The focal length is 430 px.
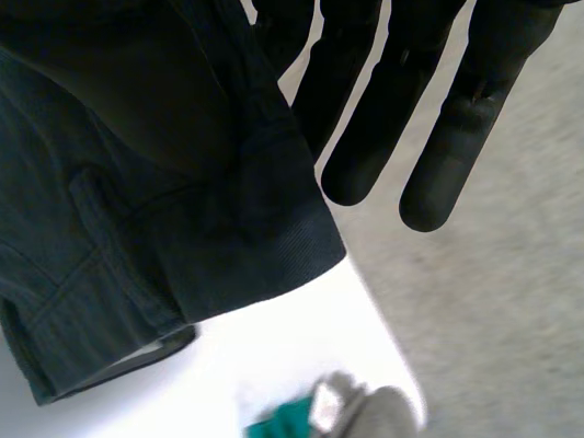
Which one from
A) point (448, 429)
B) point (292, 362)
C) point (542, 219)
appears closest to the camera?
point (292, 362)

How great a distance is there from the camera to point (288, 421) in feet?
1.269

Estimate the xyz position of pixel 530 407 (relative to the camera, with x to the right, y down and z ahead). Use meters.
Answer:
(0.373, 0.295, 0.668)

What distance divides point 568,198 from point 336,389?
1.363 feet

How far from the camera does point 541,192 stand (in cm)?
61.0

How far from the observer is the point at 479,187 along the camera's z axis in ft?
2.123

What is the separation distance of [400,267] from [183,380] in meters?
0.450

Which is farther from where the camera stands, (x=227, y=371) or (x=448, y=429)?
(x=448, y=429)

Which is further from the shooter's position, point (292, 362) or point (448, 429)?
point (448, 429)

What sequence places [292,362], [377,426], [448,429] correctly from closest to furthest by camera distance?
[377,426] < [292,362] < [448,429]

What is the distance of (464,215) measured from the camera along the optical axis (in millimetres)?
665

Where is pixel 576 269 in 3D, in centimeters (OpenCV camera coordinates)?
(40.3, 7.2, 60.6)

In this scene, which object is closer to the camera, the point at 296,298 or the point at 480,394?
the point at 296,298

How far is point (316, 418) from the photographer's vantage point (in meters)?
0.401

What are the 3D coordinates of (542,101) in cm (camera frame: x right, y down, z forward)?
(34.6, -16.2, 58.9)

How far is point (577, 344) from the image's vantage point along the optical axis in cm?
62.2

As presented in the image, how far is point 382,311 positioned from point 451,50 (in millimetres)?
435

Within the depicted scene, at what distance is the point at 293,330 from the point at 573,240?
16.31 inches

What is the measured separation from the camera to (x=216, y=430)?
0.382 metres

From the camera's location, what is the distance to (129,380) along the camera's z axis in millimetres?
342

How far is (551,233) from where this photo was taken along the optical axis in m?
0.613

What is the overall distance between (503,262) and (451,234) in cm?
8.4

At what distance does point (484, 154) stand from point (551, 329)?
277 millimetres
